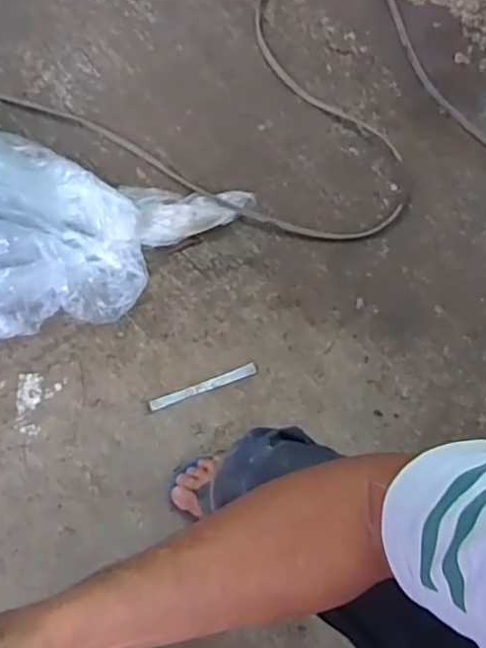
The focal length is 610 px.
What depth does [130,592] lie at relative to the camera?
370mm

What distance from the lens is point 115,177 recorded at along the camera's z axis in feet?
3.706

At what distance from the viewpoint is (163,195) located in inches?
43.59

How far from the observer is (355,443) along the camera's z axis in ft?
3.161

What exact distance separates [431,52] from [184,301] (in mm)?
727

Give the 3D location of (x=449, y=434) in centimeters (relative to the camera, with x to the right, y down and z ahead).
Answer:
(33.1, 17.8, 97.2)

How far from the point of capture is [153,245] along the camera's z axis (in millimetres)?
1066

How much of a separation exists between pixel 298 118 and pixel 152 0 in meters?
0.401

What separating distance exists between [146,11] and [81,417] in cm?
83.3

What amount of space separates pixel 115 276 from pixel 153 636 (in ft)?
2.421

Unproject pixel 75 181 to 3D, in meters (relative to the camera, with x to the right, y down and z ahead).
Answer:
(-0.279, -0.235, 1.035)

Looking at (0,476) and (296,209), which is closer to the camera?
(0,476)

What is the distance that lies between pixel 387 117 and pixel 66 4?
681 mm

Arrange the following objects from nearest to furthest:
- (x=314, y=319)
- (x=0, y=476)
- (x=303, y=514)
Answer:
(x=303, y=514), (x=0, y=476), (x=314, y=319)

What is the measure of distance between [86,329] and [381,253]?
53.1 centimetres

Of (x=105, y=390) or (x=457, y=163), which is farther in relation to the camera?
(x=457, y=163)

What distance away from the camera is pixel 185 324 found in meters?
1.033

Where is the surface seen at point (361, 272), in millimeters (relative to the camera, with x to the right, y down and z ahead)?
(208, -89, 1083)

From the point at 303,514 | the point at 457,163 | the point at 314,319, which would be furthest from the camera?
the point at 457,163

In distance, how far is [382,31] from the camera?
1.274 m

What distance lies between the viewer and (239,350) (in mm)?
1023

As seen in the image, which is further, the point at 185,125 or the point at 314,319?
the point at 185,125

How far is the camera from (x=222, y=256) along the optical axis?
42.45 inches
